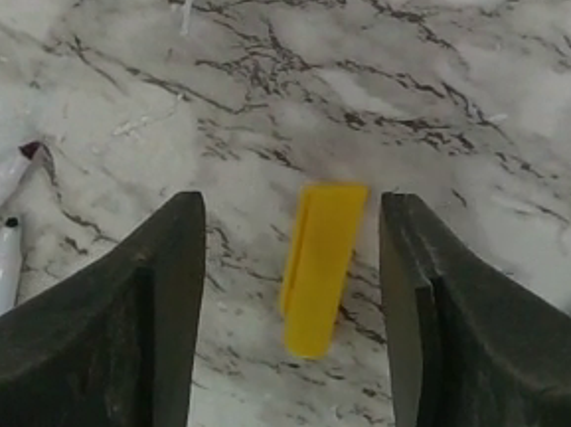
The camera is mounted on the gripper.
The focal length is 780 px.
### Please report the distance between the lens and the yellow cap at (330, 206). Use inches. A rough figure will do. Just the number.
7

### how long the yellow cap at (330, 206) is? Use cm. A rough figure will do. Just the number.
4

